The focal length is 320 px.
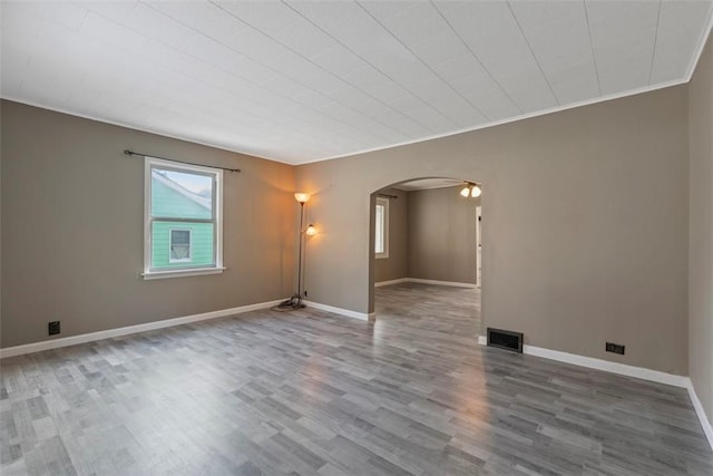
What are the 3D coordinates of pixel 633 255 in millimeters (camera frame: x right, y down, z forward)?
(2608, 168, 3055)

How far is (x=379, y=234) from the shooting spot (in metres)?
8.86

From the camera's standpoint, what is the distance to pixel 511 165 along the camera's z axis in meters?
3.76

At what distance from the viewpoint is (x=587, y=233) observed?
10.8 ft

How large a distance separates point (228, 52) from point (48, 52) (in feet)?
4.57

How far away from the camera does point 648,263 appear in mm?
2977

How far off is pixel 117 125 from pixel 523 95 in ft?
15.6

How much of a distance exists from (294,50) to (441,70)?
118cm

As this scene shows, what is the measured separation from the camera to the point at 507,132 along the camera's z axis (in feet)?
12.4

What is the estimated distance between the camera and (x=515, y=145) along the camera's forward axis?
147 inches

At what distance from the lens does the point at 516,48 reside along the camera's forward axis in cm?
233

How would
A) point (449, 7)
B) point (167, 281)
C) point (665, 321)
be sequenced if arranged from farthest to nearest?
1. point (167, 281)
2. point (665, 321)
3. point (449, 7)

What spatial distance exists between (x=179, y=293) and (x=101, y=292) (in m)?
0.92

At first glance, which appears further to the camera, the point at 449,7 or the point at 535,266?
the point at 535,266

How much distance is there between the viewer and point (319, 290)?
5832 millimetres

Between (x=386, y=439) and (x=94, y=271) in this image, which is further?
(x=94, y=271)

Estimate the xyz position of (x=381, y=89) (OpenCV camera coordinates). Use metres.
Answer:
(0.23, -1.37, 3.01)

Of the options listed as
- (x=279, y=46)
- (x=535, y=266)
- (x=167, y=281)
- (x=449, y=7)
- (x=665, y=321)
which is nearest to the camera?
(x=449, y=7)

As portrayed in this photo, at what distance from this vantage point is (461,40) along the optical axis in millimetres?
2242

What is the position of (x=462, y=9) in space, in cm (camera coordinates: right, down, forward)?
(63, -136, 193)

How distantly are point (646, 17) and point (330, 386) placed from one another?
3440 millimetres

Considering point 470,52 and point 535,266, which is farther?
point 535,266

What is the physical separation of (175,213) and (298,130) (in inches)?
86.8
